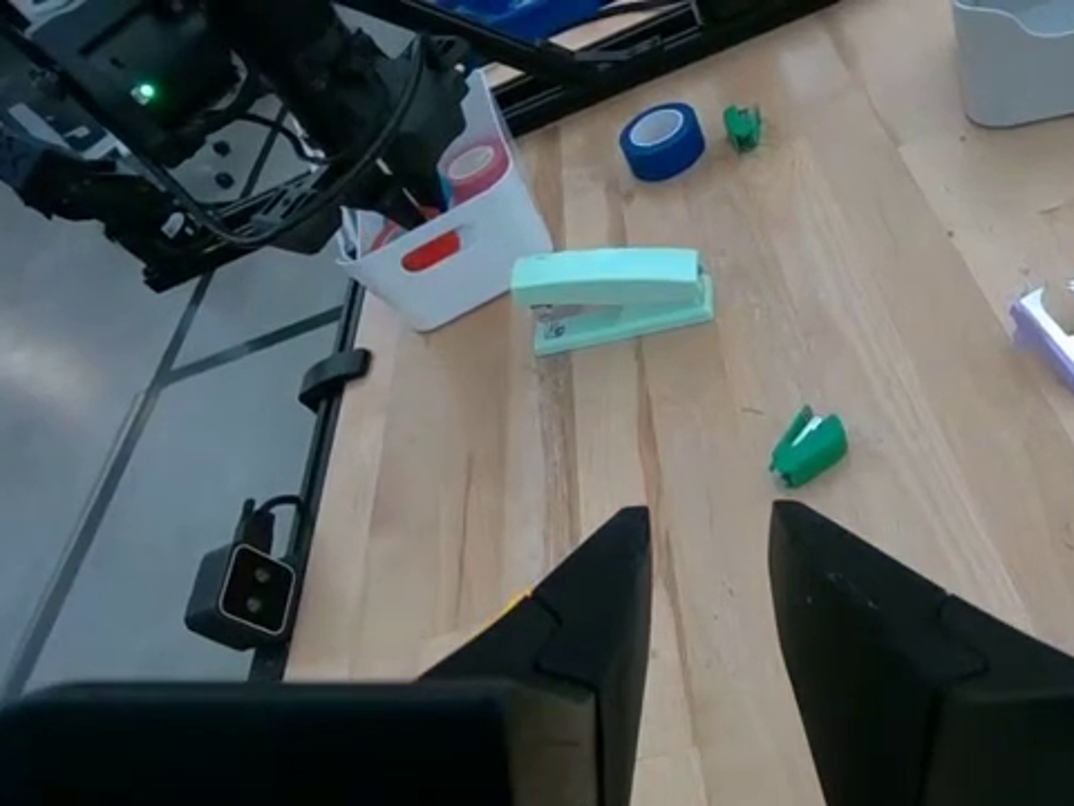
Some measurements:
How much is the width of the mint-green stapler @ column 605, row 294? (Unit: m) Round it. Roughly 0.06 m
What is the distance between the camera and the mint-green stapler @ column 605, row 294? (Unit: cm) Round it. Roughly 43 cm
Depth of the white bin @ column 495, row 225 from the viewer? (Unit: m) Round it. Roughly 0.48 m
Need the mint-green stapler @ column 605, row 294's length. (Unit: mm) Roughly 107 mm
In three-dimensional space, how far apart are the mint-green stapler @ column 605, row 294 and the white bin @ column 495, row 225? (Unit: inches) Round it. Roughly 4 in
